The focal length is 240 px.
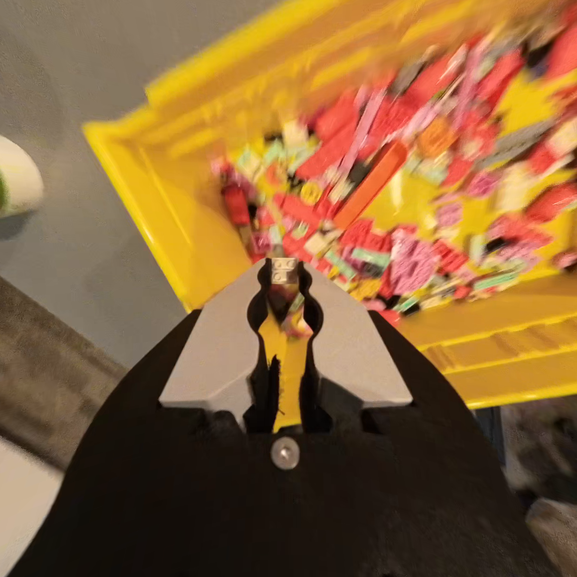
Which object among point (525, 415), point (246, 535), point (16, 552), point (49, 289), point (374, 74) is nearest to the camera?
point (246, 535)

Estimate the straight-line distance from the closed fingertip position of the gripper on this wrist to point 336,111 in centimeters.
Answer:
11.2

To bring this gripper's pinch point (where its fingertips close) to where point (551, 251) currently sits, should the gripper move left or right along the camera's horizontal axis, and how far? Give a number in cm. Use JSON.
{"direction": "right", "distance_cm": 21.8}

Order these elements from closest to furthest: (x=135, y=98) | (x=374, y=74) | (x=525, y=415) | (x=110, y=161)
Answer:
(x=110, y=161)
(x=374, y=74)
(x=135, y=98)
(x=525, y=415)

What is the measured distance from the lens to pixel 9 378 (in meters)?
1.41

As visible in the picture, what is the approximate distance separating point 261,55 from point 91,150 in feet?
0.63

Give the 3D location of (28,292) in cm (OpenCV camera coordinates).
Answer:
(-29.0, 0.5, 27.0)

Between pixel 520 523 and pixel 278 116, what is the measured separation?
7.61 inches

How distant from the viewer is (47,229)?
0.24m

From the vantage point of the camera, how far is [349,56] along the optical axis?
115 millimetres

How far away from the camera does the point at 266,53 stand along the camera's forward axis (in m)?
0.09

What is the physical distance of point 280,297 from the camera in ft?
0.78

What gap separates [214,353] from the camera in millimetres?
77

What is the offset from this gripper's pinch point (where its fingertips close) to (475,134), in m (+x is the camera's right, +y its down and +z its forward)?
(0.129, -0.091, 0.015)

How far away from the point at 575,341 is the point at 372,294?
0.13 m

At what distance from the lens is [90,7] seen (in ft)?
0.54

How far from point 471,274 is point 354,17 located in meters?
0.20

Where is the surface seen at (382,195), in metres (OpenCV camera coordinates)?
(0.074, -0.074, 0.192)

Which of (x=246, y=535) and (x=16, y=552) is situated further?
(x=16, y=552)

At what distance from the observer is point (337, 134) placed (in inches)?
6.80

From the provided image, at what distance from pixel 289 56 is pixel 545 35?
165 millimetres

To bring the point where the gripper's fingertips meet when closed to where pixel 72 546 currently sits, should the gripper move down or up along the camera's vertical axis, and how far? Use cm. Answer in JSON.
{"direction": "down", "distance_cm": 5.7}

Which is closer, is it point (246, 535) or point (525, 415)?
point (246, 535)

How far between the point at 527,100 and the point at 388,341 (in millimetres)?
204

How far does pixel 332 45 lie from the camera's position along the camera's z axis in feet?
0.34

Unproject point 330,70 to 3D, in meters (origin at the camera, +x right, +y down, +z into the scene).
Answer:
(0.021, -0.110, 0.122)

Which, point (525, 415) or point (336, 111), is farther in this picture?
point (525, 415)
